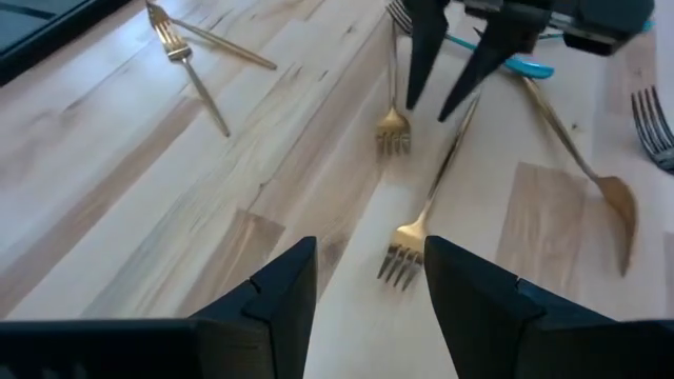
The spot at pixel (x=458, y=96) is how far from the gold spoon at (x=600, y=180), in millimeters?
About 116 mm.
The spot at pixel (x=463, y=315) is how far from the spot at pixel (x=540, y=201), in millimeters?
About 188 mm.
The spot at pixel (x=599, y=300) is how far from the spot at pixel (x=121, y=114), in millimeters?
About 398 mm.
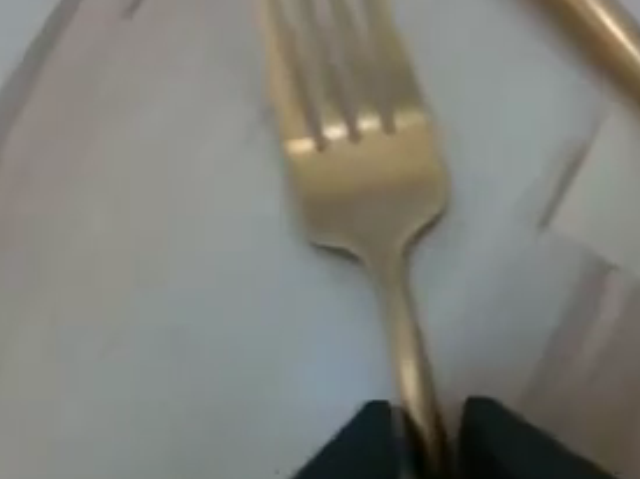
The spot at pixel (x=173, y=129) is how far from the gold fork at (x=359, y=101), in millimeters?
About 28 mm.
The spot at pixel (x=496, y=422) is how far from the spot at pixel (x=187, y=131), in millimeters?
About 60 mm.
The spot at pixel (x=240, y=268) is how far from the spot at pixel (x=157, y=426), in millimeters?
About 25 mm.
